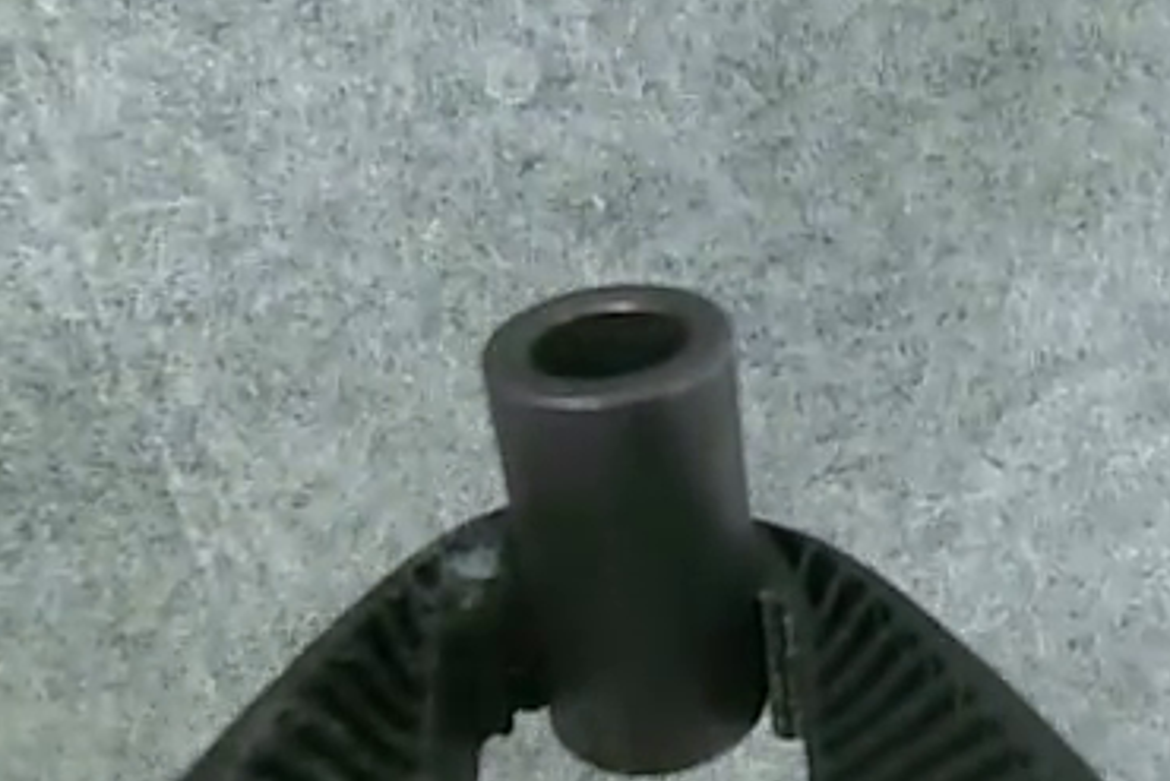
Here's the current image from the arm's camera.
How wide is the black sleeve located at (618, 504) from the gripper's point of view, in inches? 0.8in.
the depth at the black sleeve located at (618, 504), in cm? 11.4cm.
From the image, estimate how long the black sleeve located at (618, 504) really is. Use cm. 4.4cm.
